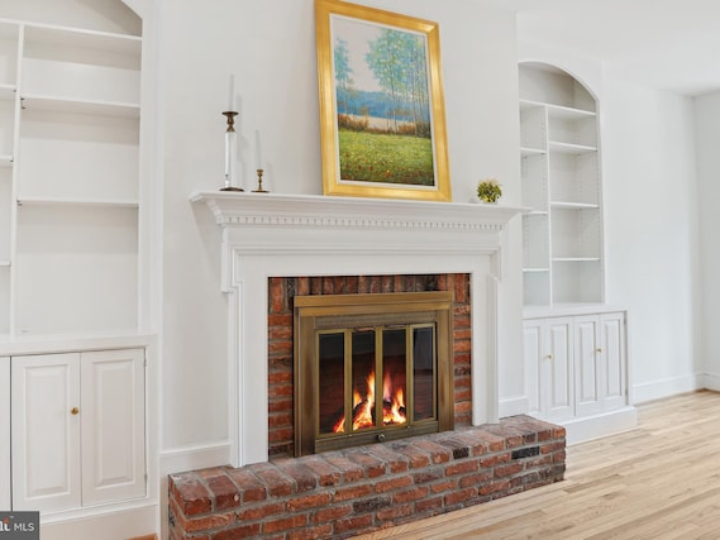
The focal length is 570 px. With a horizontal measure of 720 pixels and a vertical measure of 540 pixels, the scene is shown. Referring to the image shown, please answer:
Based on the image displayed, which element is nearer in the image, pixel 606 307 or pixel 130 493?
pixel 130 493

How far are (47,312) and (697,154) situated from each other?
18.4 ft

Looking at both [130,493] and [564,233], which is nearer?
[130,493]

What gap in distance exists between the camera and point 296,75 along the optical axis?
2903 millimetres

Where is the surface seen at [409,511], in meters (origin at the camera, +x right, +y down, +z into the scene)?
(0.24, 1.17, 2.76)

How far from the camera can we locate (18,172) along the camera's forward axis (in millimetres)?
2675

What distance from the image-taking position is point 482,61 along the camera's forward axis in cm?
345

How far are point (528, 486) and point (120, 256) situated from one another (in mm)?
2530

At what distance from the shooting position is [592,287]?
4675 millimetres

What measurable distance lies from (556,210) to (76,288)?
357 cm

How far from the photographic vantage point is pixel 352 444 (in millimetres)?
2939

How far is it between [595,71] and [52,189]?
156 inches

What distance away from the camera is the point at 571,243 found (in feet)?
15.6

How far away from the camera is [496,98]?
3.49 meters

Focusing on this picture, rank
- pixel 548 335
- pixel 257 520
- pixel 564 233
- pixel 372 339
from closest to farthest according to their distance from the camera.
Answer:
pixel 257 520 < pixel 372 339 < pixel 548 335 < pixel 564 233

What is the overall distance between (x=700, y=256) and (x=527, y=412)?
122 inches

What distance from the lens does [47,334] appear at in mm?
2814

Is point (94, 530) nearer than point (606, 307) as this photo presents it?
Yes

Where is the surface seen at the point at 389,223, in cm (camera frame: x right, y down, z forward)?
(15, -24, 298)

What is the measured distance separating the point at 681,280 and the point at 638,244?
705 millimetres

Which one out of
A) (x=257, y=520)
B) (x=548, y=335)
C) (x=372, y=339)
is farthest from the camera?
(x=548, y=335)

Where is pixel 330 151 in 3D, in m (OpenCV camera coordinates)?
(-0.15, -0.60, 2.89)

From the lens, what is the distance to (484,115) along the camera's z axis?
3.44m
